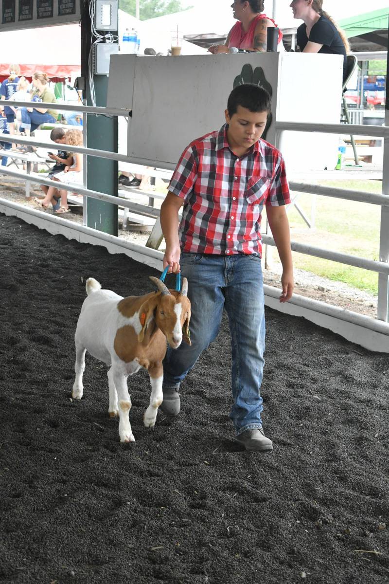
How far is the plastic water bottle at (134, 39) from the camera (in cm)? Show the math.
Edges: (132, 28), (135, 52)
Actual span ≈ 34.0 cm
Span in the image = √((135 - 132)² + (52 - 28)²) = 24 px
Focal length ≈ 690 px
Distance = focal length × actual span / span in the image = 690 × 34.0 / 24 = 977.5 cm
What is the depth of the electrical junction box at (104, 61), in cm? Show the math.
Edges: (107, 42), (107, 76)
Actual span ≈ 36.9 cm
Span in the image = 76 - 42 = 34 px
Distance = focal length × actual span / span in the image = 690 × 36.9 / 34 = 748.9 cm
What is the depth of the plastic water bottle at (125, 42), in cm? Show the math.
Edges: (126, 28), (126, 53)
Actual span ≈ 36.2 cm
Span in the image = 53 - 28 = 25 px
Distance = focal length × actual span / span in the image = 690 × 36.2 / 25 = 999.1 cm
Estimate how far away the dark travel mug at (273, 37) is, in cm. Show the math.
Edges: (273, 26), (272, 51)
Actual span ≈ 20.3 cm
Span in the image = √((273 - 272)² + (51 - 26)²) = 25 px
Distance = focal length × actual span / span in the image = 690 × 20.3 / 25 = 560.3 cm
